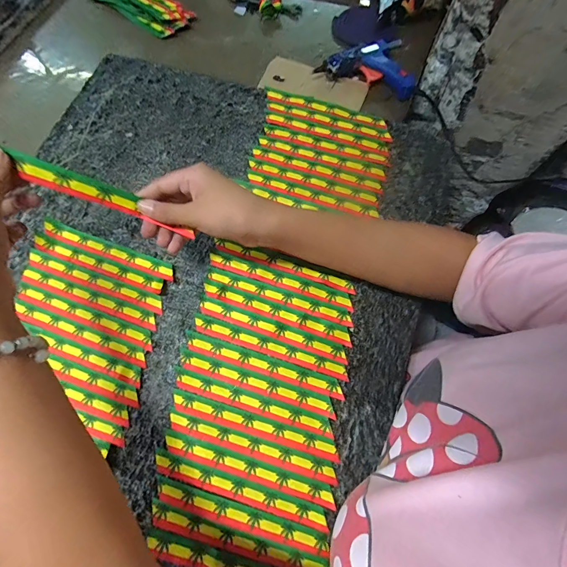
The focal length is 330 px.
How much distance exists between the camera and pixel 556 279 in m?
0.247

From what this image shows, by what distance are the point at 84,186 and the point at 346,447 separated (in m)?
0.350

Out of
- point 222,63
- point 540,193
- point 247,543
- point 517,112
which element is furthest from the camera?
point 540,193

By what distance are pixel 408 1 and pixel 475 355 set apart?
0.539m

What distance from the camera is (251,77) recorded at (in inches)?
20.68

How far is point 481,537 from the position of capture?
164mm

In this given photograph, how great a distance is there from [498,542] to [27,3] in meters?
0.873

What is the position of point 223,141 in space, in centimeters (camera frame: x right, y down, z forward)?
(-8.2, -19.5, 45.1)

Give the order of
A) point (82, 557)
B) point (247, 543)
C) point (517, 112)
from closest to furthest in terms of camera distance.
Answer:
point (82, 557) < point (247, 543) < point (517, 112)

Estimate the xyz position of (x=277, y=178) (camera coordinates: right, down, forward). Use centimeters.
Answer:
(-0.7, -13.7, 42.8)

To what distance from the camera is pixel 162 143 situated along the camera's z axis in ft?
1.478

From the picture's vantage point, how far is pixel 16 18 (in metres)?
0.532

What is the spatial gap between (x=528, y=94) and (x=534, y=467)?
0.440 m

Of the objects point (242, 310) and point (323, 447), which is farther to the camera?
point (242, 310)

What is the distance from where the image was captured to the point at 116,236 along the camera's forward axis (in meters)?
0.404

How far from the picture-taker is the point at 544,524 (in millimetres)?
150

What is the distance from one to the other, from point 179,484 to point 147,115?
466 millimetres

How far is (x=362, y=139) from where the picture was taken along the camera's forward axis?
1.452ft

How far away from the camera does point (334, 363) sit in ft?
1.173

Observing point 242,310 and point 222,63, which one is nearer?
point 242,310

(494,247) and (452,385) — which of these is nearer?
(452,385)

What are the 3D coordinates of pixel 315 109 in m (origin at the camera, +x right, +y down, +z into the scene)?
(0.045, -0.244, 0.460)

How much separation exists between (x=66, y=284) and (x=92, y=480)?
0.250m
